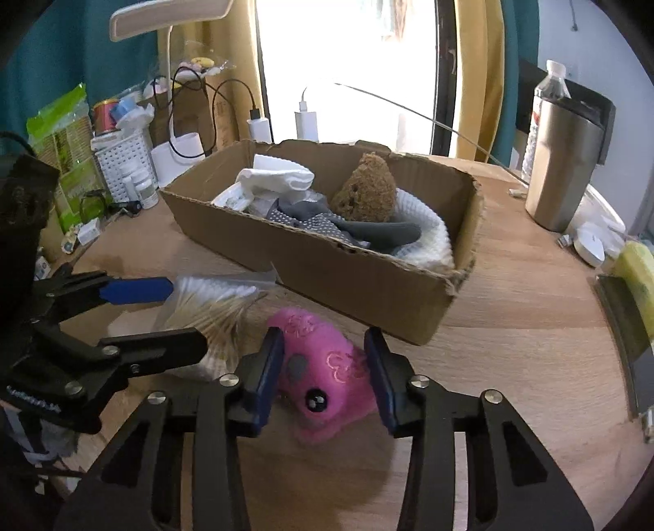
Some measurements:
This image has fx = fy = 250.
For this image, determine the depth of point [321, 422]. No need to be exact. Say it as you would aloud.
ten centimetres
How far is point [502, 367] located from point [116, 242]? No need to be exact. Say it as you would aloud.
forty-four centimetres
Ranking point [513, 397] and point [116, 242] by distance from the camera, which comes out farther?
point [116, 242]
